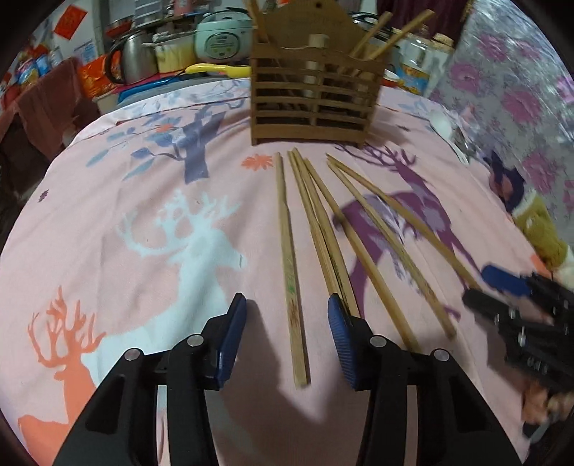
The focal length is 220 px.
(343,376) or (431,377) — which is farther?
(343,376)

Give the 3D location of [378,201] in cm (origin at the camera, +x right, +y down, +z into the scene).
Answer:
(8.2, -3.9, 18.8)

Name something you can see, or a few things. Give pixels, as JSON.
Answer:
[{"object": "kettle", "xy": [132, 65]}, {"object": "rice cooker", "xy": [222, 39]}]

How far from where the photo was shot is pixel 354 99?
0.654ft

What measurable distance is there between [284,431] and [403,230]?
6.78 inches

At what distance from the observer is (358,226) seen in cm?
16.8

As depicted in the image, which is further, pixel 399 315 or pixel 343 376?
pixel 399 315

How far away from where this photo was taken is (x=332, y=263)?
0.145 meters

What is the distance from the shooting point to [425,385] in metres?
0.053

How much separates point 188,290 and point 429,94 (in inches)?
33.84

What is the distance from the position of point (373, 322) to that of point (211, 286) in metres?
0.102

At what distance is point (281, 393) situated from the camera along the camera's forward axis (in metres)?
0.096

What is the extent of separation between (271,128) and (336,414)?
0.839 ft

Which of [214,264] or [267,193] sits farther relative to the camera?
[267,193]

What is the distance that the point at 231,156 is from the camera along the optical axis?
0.678 feet

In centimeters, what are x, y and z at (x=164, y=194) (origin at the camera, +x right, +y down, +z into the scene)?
(-10.8, -4.3, 16.7)

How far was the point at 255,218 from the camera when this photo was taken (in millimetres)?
162

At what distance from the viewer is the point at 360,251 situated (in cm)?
15.1
